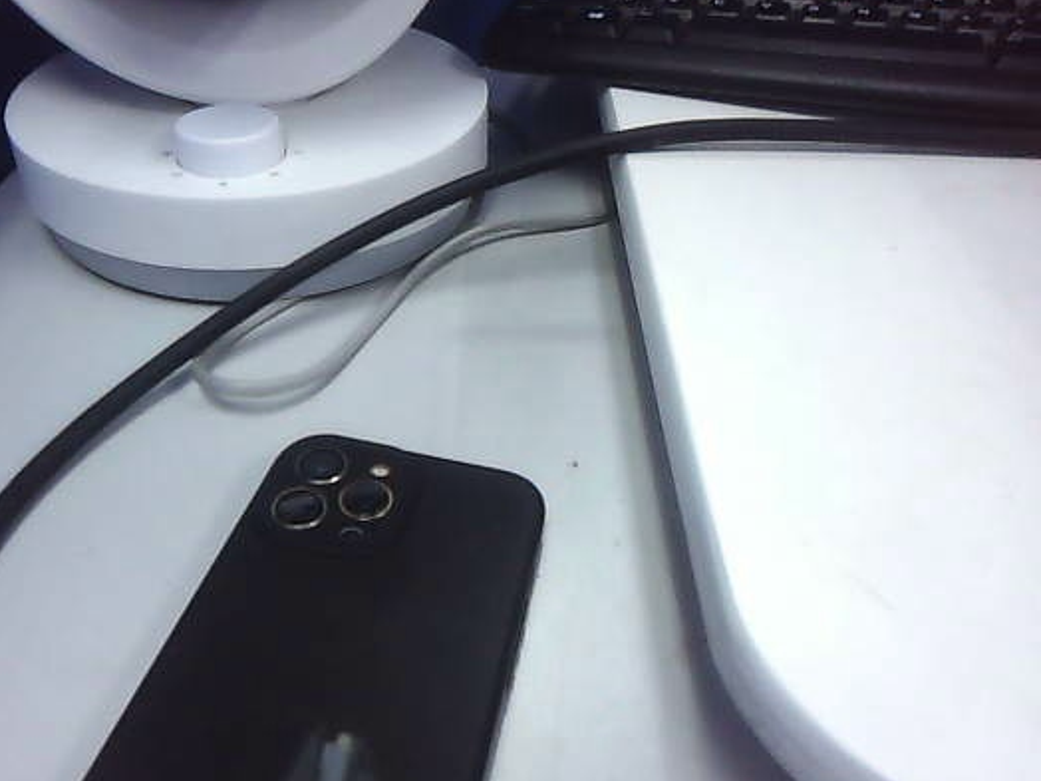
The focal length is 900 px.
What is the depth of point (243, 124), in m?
0.329
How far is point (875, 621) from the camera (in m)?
0.177
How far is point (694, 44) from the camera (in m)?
0.374
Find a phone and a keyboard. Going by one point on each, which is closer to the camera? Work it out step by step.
Phone: at (310, 724), depth: about 19.3 cm
Keyboard: at (817, 24), depth: about 37.7 cm
Comparison: 19.3 < 37.7
Answer: phone
